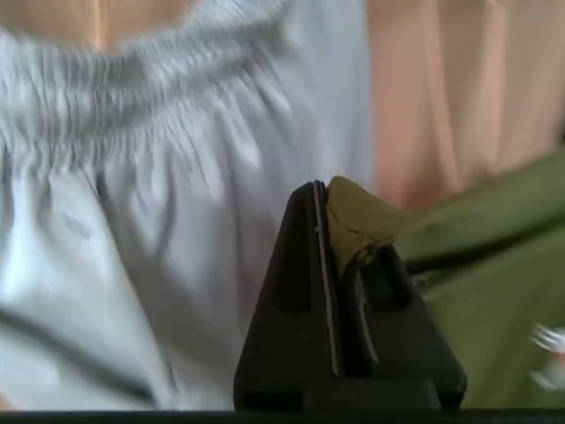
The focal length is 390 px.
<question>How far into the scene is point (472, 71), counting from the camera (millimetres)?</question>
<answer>Around 686 millimeters.</answer>
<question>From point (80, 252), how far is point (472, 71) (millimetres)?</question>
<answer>Around 744 millimeters.</answer>
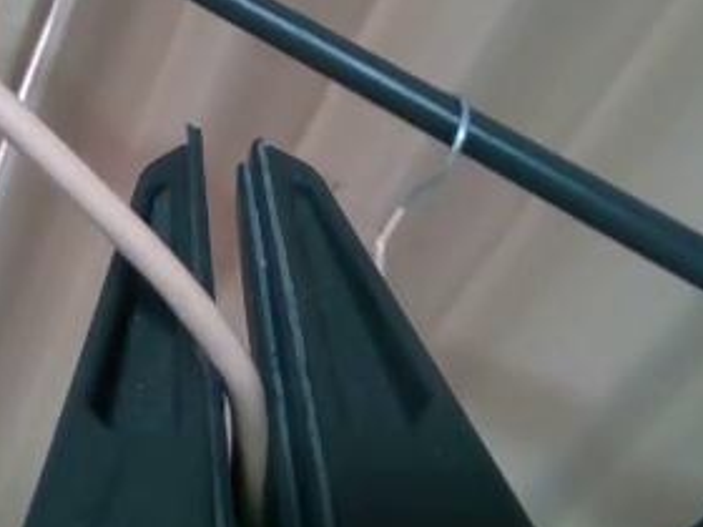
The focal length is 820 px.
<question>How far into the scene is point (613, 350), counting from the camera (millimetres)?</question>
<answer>Around 758 millimeters.</answer>
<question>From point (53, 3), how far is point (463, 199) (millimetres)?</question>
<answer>Around 411 millimeters.</answer>
